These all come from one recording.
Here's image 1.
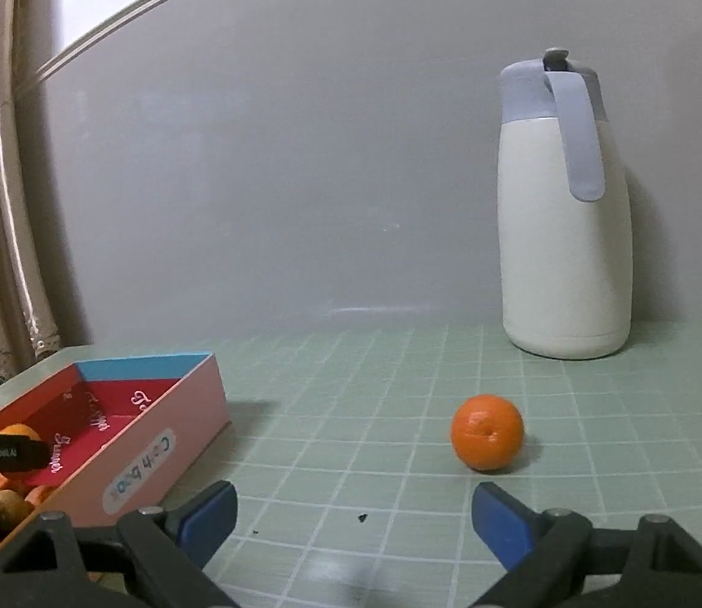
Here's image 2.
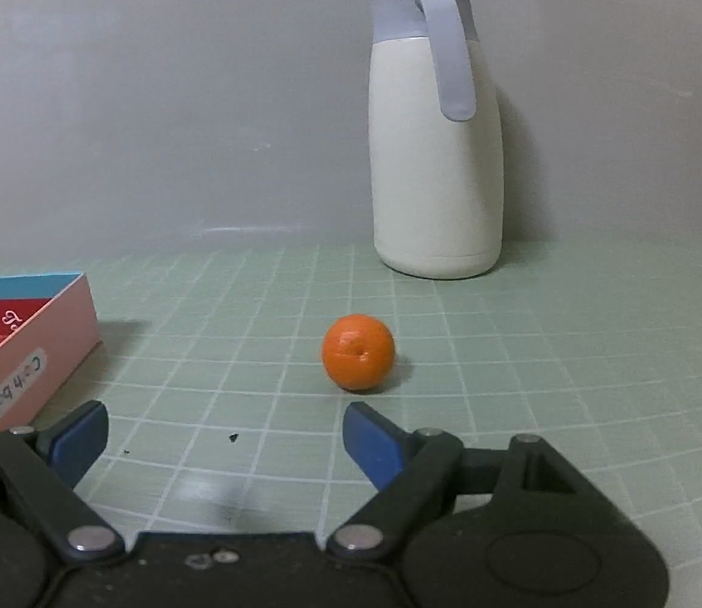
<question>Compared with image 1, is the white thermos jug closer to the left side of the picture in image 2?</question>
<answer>Yes</answer>
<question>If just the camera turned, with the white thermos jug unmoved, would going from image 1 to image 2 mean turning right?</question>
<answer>Yes</answer>
